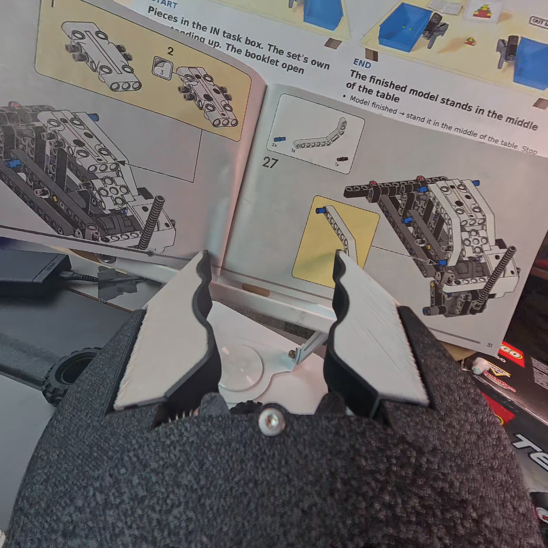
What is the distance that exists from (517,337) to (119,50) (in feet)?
9.223

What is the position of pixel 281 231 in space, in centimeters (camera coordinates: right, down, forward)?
(0.5, -2.7, 14.8)

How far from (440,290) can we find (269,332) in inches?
9.32

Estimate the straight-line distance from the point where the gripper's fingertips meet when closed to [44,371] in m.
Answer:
0.267

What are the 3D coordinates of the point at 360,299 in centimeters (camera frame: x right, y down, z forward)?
(3.6, 1.0, 9.4)

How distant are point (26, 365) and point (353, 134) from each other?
0.358 metres

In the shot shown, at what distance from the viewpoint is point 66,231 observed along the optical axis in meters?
0.131

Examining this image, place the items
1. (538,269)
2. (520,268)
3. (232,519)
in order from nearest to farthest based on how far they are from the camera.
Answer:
(232,519)
(520,268)
(538,269)

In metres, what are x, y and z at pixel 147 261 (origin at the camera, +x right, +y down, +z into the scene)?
(-0.079, -0.008, 0.142)

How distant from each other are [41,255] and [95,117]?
311mm

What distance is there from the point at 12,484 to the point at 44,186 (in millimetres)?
213

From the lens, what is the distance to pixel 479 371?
0.159 metres

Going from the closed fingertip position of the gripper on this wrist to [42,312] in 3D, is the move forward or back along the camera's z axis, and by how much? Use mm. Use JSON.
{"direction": "forward", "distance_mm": 130}

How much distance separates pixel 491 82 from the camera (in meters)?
0.140

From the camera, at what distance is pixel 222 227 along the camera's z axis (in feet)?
0.483

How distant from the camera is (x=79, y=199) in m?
0.129

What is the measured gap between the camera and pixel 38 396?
8.36 inches

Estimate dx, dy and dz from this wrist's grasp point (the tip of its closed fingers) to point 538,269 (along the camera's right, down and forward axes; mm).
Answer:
(1489, -12, 1142)

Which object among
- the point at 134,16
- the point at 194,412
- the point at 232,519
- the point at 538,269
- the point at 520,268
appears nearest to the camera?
the point at 232,519

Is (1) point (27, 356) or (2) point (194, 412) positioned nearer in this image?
(2) point (194, 412)

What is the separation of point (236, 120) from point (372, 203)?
0.322 ft

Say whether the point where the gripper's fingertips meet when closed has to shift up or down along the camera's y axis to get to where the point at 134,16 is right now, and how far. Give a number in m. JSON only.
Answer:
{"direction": "up", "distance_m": 0.119}

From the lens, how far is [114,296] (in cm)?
33.1

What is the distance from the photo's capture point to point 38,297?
298 millimetres

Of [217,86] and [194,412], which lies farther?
[217,86]

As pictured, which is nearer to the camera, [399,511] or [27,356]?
[399,511]

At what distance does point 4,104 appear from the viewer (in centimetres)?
11.5
